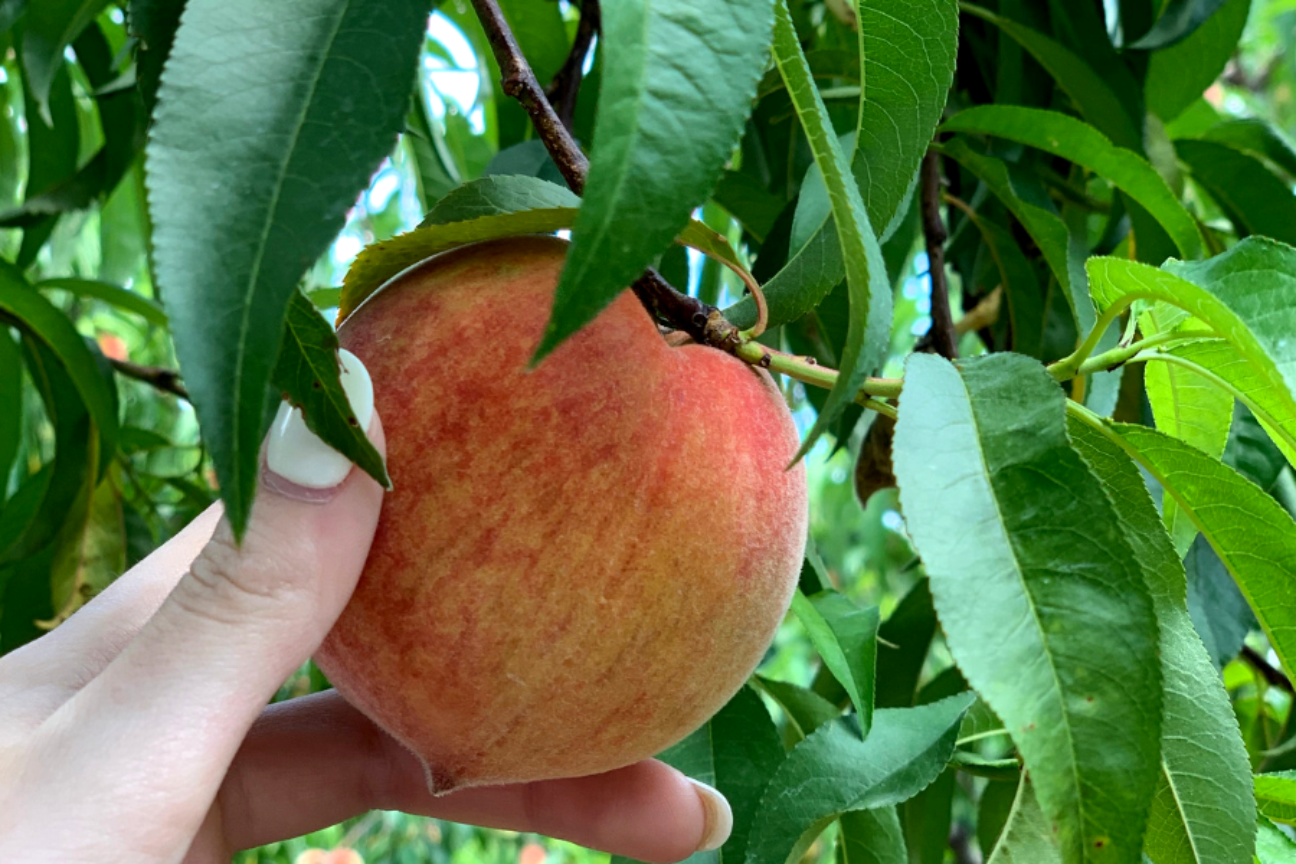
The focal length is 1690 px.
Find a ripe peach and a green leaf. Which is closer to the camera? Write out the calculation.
Ripe peach: pixel (559, 526), depth ~ 23.5 cm
Green leaf: pixel (1086, 157), depth ~ 33.3 cm
Depths: 23.5 < 33.3
Closer to the camera: ripe peach
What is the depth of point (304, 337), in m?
0.22
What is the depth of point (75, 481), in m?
0.43
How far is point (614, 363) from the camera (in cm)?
24.2
